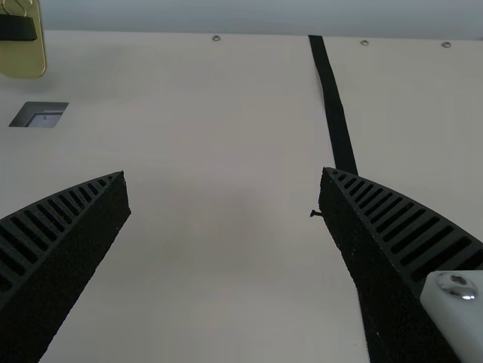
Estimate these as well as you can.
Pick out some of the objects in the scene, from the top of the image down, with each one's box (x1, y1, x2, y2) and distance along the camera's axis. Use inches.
- black strap: [0, 14, 37, 42], 12.1 in
- black strap: [309, 36, 358, 175], 14.1 in

